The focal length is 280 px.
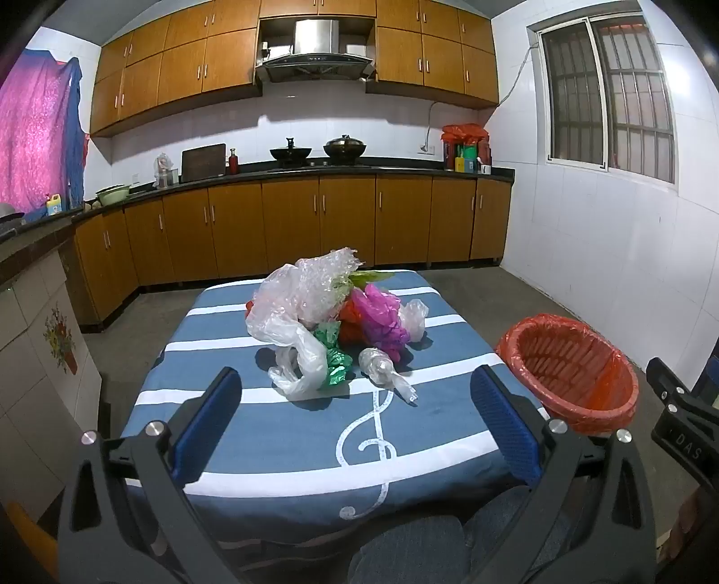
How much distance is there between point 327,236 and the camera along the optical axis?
186.5 centimetres

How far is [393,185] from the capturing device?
1.791 metres

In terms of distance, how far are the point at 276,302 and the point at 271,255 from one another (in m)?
1.567

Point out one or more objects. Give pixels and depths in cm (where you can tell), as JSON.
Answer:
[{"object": "counter", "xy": [315, 171], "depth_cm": 165.2}, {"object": "blue striped cloth", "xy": [288, 449], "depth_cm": 25.4}, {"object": "clear wad", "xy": [382, 366]}]

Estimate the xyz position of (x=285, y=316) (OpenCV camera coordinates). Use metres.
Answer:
(-0.103, 0.032, 0.379)

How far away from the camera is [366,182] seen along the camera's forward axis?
1750 mm

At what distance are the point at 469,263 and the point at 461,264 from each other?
0.095 meters

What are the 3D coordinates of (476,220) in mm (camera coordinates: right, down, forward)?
(934, -588, 2006)

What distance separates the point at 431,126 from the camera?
84.37 inches

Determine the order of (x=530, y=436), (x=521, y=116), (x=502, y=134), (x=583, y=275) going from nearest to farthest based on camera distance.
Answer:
(x=530, y=436) → (x=583, y=275) → (x=521, y=116) → (x=502, y=134)

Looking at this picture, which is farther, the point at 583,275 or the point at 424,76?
the point at 424,76

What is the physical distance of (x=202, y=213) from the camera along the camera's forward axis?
63.40 inches

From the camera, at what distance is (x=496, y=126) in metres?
1.925

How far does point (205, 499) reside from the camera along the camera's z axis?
0.183 m

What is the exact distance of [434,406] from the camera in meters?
0.312

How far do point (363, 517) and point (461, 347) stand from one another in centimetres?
30.3

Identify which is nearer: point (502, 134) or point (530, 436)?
point (530, 436)

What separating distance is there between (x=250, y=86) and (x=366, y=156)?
3.793ft
